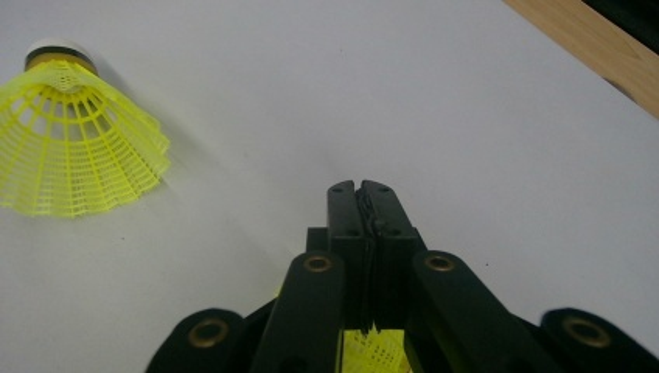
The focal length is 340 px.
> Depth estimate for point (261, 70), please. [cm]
19.3 centimeters.
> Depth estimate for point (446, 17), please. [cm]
23.1 centimeters.
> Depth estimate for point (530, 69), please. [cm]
22.5 centimeters.
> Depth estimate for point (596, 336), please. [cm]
5.4 centimeters.
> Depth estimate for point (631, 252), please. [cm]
18.5 centimeters.
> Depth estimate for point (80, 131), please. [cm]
15.8 centimeters.
